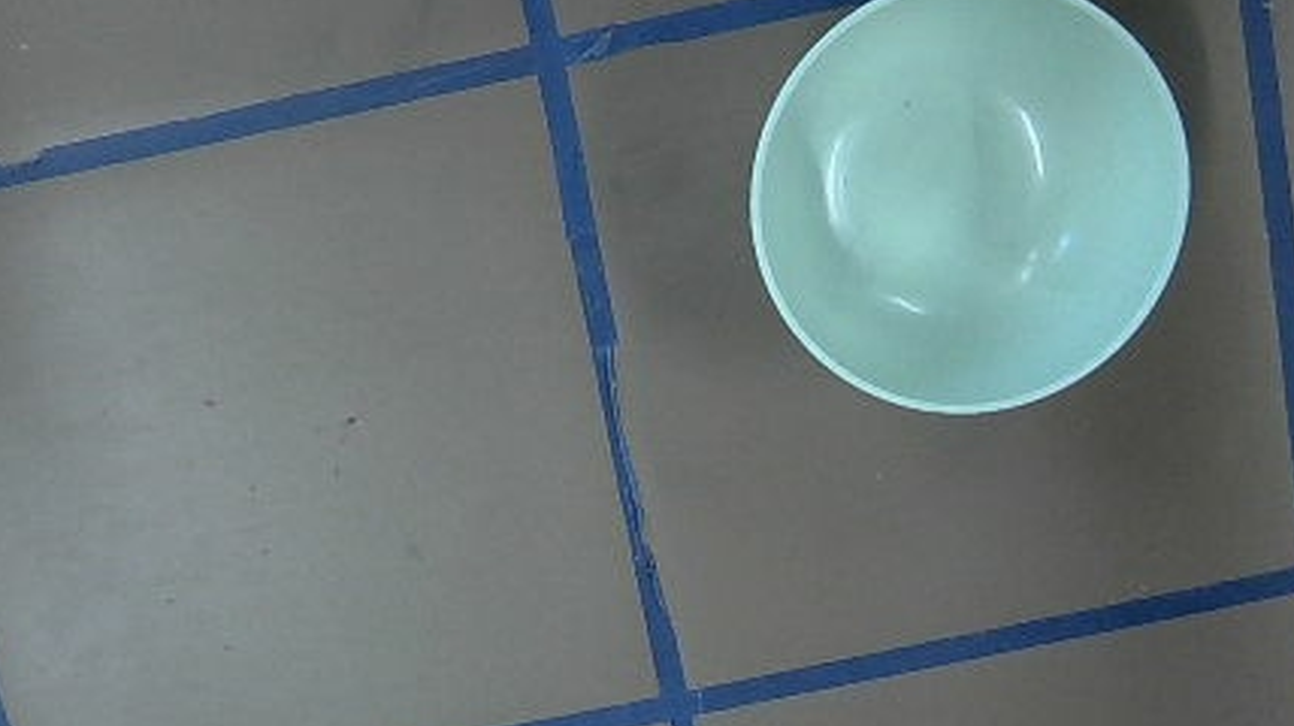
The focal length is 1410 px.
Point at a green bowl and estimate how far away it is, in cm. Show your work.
Position in the image: (968, 176)
Opposite edges: (751, 193), (1186, 193)
Size in the image = 1186 - 751 = 435 px
Real size ≈ 13.4 cm
Depth = focal length * real size / size in the image = 1410 * 13.4 / 435 = 43.4 cm
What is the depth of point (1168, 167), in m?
0.436
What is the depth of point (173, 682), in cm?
51.5
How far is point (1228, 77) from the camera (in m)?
0.483
